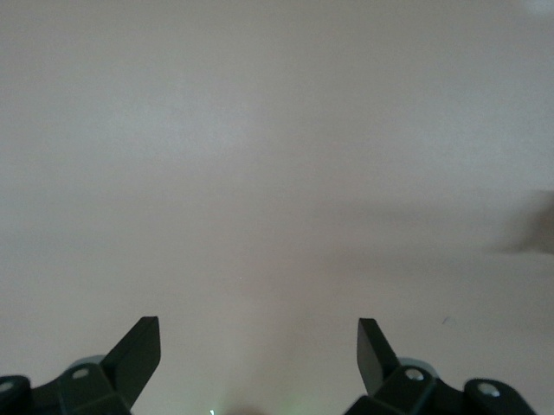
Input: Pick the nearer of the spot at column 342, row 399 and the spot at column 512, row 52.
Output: The spot at column 512, row 52
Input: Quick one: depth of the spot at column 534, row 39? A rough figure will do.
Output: About 58 centimeters
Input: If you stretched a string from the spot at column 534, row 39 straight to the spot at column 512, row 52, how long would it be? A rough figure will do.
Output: About 4 centimeters
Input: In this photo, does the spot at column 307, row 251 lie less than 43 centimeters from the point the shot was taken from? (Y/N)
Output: N
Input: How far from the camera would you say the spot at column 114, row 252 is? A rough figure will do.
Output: About 66 centimeters
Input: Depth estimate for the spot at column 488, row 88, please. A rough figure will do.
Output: About 59 centimeters
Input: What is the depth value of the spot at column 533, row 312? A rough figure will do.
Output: About 65 centimeters
